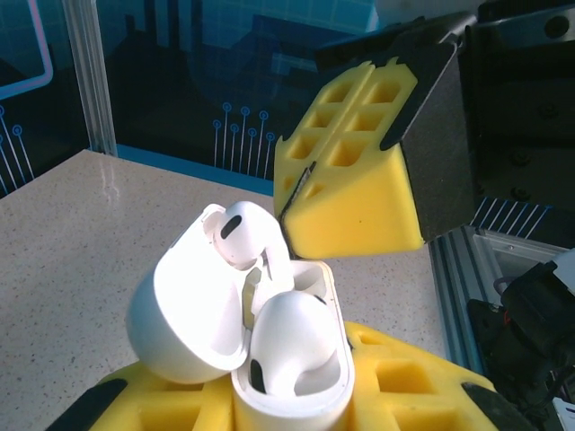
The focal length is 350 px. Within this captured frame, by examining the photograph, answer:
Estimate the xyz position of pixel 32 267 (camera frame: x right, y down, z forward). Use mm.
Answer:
(-338, 69, 459)

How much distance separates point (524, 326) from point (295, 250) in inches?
15.17

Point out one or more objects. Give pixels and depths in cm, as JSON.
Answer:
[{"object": "white case", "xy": [296, 400], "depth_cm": 5.3}, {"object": "lid", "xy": [180, 310], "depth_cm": 5.1}]

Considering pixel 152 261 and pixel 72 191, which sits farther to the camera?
pixel 72 191

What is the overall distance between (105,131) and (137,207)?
25.5 centimetres

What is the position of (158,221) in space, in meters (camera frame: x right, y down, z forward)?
(-0.210, 0.010, 0.569)

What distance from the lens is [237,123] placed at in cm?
68.1

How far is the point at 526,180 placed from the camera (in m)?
0.119

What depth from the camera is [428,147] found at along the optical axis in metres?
0.094

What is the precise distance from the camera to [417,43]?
106 mm

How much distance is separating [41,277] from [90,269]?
0.056 m

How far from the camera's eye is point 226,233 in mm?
82

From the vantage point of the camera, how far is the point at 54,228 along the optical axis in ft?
1.709

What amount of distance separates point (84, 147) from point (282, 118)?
42.4cm

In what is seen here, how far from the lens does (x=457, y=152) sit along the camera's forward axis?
0.103 meters

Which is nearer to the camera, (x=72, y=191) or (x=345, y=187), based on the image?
(x=345, y=187)

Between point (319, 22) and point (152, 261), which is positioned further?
point (319, 22)

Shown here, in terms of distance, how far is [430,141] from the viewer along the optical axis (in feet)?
0.307
